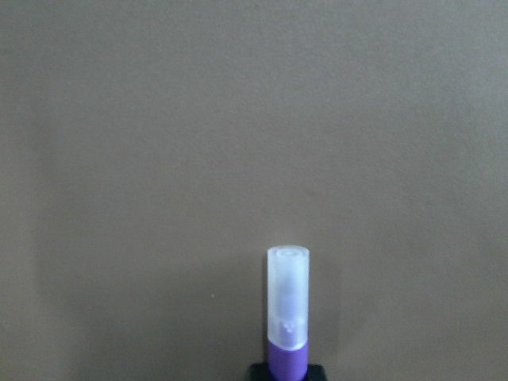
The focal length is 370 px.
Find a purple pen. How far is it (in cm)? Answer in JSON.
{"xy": [288, 261], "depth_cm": 13.0}
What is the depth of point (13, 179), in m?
0.138
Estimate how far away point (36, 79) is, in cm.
13.2
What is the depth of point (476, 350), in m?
0.152
